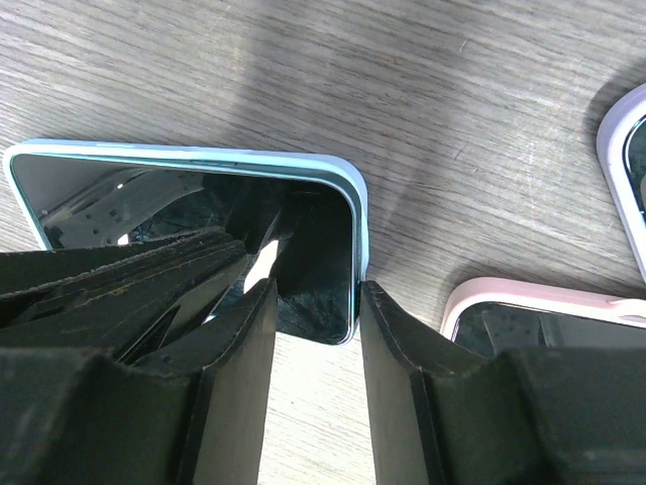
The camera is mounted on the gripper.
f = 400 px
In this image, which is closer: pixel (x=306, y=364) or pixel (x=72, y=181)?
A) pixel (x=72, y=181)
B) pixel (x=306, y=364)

A) pixel (x=72, y=181)

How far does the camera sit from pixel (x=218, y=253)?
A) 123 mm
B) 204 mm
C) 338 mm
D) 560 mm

A) 123 mm

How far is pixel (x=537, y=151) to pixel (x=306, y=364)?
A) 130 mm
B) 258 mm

A) 130 mm

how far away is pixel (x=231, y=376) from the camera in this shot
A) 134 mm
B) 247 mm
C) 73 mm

C) 73 mm

